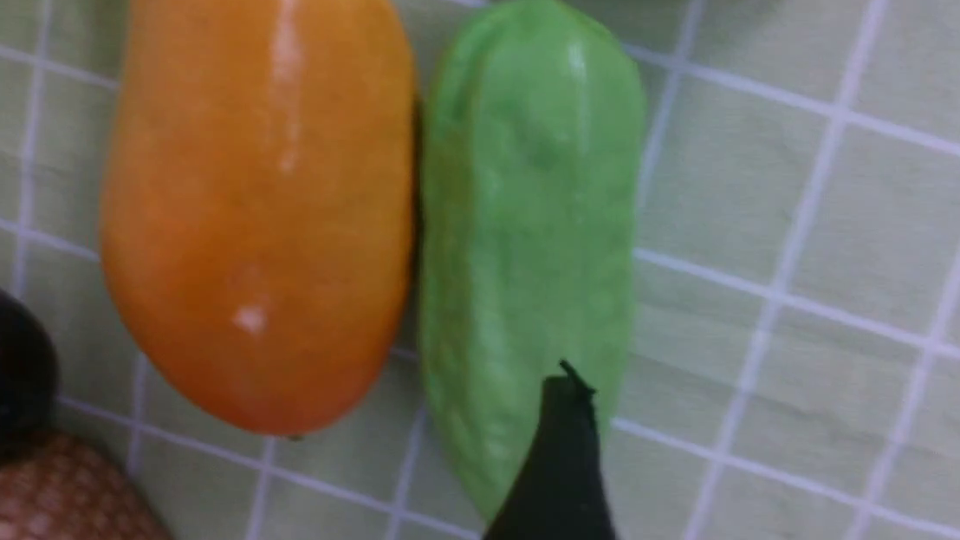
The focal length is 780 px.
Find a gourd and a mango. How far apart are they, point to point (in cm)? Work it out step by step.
Gourd: at (528, 202), depth ~ 16.5 cm
Mango: at (260, 177), depth ~ 16.0 cm
Difference across the image ~ 5.6 cm
Depth difference = 16.5 - 16.0 = 0.5 cm
Distance = sqrt(difference across the image**2 + depth difference**2) = sqrt(5.6**2 + 0.5**2) = 5.6 cm
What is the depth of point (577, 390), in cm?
10.5
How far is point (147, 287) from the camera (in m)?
0.164
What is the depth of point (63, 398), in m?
0.237
